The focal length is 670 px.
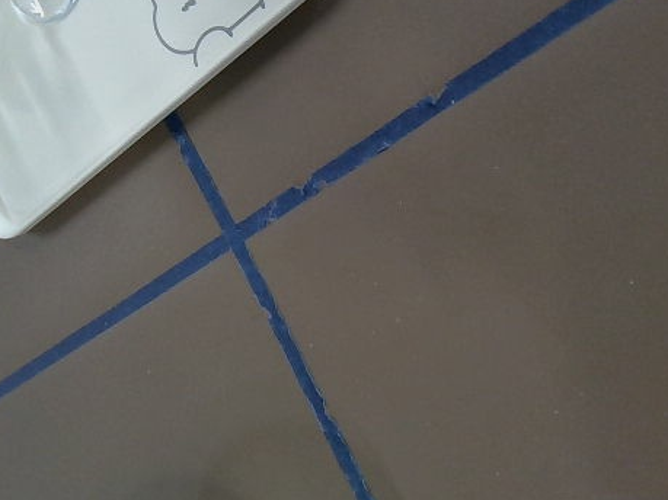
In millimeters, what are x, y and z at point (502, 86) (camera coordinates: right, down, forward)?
(72, -70, 285)

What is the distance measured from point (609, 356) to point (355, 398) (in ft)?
0.399

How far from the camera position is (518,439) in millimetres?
307

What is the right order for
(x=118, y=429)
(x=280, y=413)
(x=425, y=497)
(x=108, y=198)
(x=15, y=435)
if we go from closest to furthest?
(x=425, y=497) → (x=280, y=413) → (x=108, y=198) → (x=118, y=429) → (x=15, y=435)

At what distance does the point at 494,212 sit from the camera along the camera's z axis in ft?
0.969

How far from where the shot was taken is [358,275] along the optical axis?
0.330 meters

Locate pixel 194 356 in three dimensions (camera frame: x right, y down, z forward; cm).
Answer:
(-8.0, 6.1, 38.5)

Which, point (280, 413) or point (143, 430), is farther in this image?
point (143, 430)

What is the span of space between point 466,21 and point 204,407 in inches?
9.87

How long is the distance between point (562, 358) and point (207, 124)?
0.689 feet

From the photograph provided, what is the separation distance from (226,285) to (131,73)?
13.1 centimetres

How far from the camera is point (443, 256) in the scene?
30.9cm

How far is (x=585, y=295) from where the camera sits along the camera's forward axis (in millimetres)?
284

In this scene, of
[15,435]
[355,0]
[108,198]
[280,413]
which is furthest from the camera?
[15,435]

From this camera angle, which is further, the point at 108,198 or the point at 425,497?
the point at 108,198

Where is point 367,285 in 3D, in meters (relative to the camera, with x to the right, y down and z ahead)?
(0.016, 0.017, 0.329)

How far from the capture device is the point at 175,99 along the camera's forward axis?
352 mm

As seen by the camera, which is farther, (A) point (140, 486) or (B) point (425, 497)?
(A) point (140, 486)

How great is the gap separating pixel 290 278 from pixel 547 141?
0.471 feet

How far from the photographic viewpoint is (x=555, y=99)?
276mm

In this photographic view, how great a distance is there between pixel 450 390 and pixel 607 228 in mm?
102

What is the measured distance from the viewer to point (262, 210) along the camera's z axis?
349mm

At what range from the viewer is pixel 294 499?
368 mm
